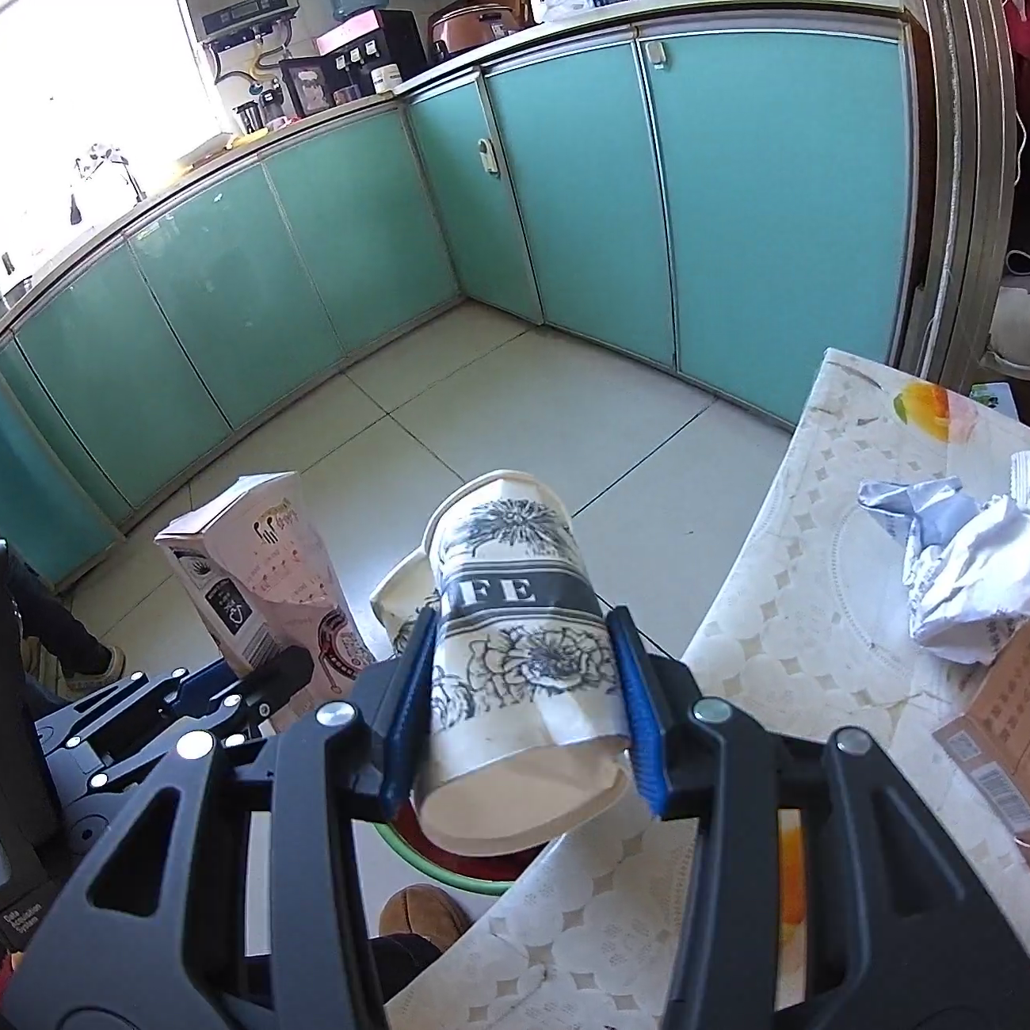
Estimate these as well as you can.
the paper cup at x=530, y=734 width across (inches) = 1.4
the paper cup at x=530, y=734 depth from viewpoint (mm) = 79
